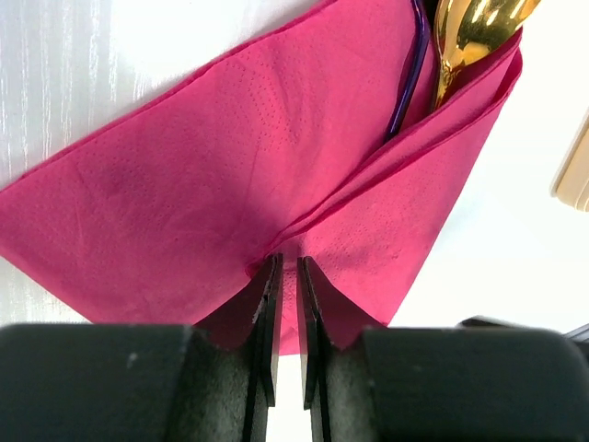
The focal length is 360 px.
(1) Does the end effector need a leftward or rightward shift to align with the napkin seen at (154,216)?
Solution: left
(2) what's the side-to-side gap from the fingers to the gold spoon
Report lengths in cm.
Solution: right 6.7 centimetres
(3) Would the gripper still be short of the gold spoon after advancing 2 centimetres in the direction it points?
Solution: yes
